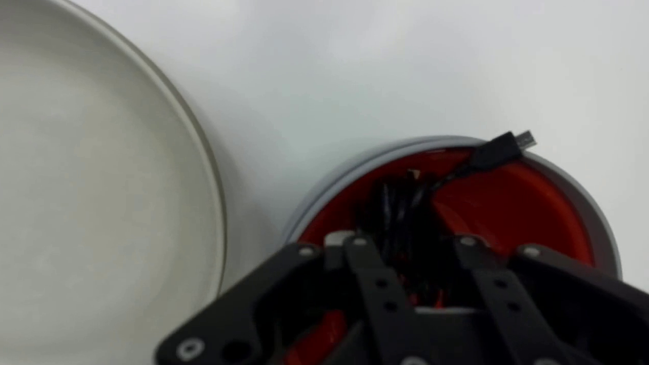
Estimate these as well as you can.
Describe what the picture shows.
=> A black gripper reaches over a bowl with a red inside that holds a black cable, next to a pale grey dish on a white surface.
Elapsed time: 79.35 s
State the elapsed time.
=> 79.35 s
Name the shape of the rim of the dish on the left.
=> round, a circular curve
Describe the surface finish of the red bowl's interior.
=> It is smooth and glossy, with light reflecting off it.
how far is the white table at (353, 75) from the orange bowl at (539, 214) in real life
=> 12.6 cm
